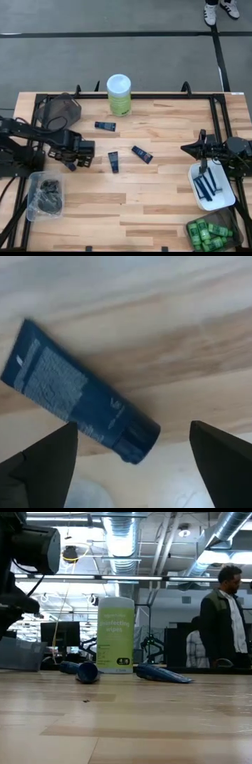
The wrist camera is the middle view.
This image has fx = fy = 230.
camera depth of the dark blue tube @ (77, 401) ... 141 mm
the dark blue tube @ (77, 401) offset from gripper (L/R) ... 34 mm left
